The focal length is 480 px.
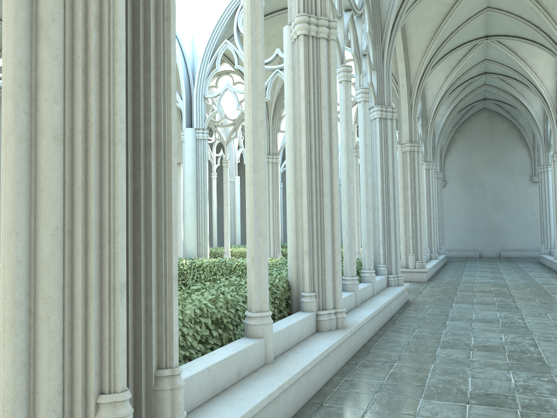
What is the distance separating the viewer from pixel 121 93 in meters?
2.23

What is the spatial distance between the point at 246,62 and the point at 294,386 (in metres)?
2.87

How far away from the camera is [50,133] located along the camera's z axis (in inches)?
83.2

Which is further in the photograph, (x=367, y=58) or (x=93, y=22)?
(x=367, y=58)

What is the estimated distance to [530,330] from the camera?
7038 mm

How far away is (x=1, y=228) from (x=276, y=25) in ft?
44.2

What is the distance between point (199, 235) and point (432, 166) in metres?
10.6

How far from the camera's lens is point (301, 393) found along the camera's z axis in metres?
4.15

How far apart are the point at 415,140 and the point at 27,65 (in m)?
13.4

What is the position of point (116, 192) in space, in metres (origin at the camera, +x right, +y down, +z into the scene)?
(-0.74, -0.08, 2.19)

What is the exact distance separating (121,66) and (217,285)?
152 inches

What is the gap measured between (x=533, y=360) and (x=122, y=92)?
533cm

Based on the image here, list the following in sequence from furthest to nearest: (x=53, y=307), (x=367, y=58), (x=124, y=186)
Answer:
(x=367, y=58) > (x=124, y=186) > (x=53, y=307)

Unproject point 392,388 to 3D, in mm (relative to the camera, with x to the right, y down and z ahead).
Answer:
(1081, 1705, 4574)

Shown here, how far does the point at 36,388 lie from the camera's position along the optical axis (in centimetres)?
206

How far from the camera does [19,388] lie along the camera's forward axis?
202 centimetres

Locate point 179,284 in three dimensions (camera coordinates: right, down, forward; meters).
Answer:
(-2.23, 1.69, 10.85)

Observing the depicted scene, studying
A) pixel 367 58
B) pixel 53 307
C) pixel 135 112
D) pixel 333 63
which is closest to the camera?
pixel 53 307

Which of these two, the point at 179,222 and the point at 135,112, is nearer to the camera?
the point at 135,112

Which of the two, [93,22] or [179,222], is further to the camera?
[179,222]

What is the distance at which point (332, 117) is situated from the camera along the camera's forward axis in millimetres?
5803

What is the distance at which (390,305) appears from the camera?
8.35 meters

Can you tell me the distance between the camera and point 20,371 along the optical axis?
2028mm
